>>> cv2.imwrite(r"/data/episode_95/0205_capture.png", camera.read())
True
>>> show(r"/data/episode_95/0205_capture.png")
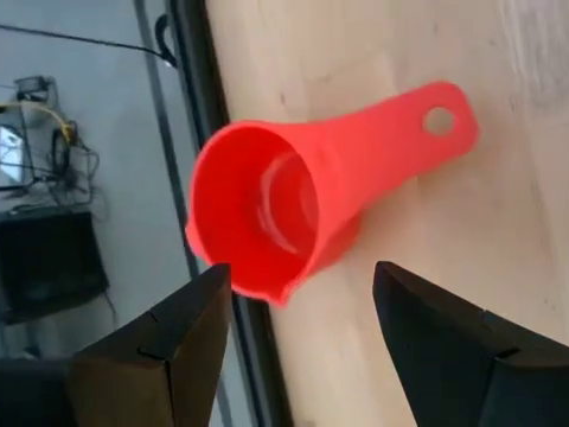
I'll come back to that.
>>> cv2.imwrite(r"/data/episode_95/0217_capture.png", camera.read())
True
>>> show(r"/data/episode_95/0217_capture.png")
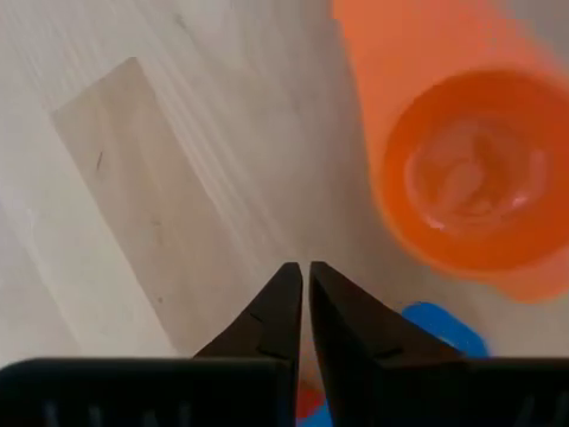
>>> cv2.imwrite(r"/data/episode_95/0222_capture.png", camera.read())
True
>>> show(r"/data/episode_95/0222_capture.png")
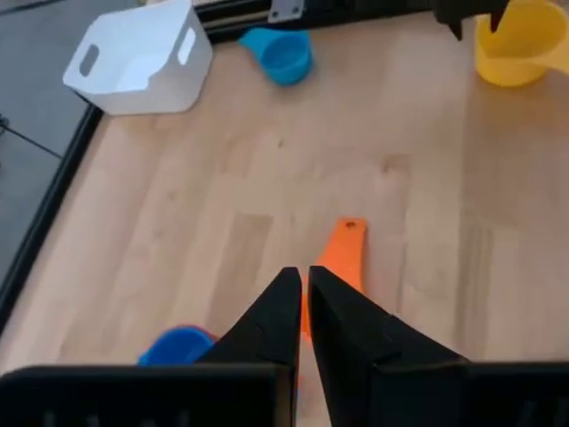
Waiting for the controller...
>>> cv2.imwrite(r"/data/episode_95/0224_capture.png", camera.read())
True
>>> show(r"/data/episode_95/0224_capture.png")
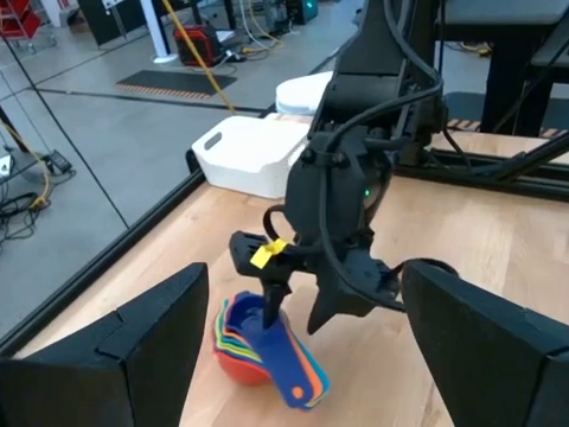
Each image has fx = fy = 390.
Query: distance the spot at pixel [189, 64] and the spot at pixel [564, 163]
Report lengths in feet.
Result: Around 13.7ft.
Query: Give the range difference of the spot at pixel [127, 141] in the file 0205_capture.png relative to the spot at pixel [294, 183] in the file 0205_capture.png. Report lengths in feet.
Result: Around 5.3ft.
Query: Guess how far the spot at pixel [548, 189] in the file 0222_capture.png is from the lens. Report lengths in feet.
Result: Around 1.1ft.
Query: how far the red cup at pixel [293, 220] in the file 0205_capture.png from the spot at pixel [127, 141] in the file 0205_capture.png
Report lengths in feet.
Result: Around 6.0ft.
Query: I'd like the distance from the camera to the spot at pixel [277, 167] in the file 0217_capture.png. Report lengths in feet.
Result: Around 0.5ft.
